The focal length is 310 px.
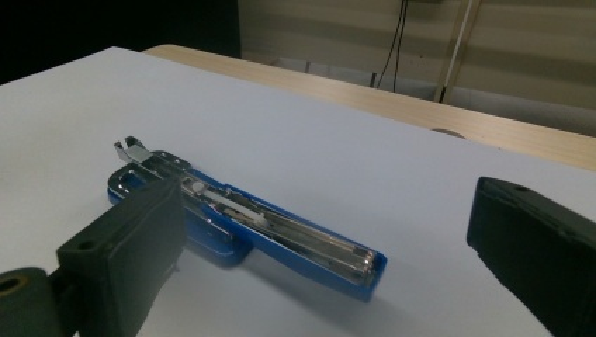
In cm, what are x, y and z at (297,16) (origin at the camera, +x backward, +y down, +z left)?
(-143.5, -71.7, 0.1)

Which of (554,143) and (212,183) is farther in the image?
(554,143)

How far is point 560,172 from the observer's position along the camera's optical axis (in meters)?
0.251

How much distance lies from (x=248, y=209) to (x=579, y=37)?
1402 millimetres

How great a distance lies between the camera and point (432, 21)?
1212mm

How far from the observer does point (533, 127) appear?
1.121ft

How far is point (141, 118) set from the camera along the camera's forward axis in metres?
0.338

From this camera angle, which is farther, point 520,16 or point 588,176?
point 520,16

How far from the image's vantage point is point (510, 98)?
1249mm

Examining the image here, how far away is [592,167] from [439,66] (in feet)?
3.764

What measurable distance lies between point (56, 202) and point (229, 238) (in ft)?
0.520

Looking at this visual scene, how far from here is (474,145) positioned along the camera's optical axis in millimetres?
283

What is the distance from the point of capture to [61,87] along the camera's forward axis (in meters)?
0.405

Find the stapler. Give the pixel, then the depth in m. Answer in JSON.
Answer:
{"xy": [281, 232], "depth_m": 0.170}

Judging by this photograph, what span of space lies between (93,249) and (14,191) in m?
0.279

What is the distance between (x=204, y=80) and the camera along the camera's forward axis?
0.406 m

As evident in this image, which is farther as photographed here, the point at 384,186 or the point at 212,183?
the point at 384,186

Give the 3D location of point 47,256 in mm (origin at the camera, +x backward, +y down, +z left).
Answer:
(-203, 59, 167)
